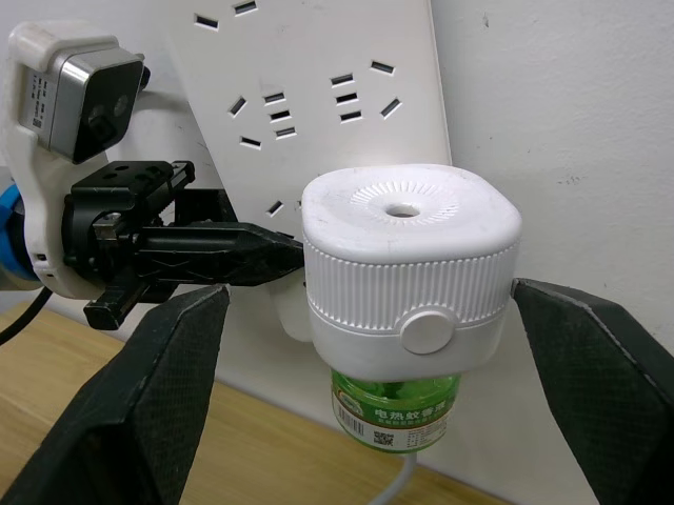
Taking the white mosquito repellent heater located at column 405, row 275 as the reference, the green liquid bottle located at column 394, row 405 is farther away by 0.034 m.
Looking at the surface at column 228, row 236 and the surface at column 475, row 473, the camera sits closer to the surface at column 228, row 236.
Seen from the camera, the surface at column 373, row 194 lies further off than the surface at column 124, row 356 by about 0.049 m.
A straight line from the green liquid bottle located at column 394, row 405 to the white mosquito repellent heater located at column 405, row 275 would be 0.054 m long.
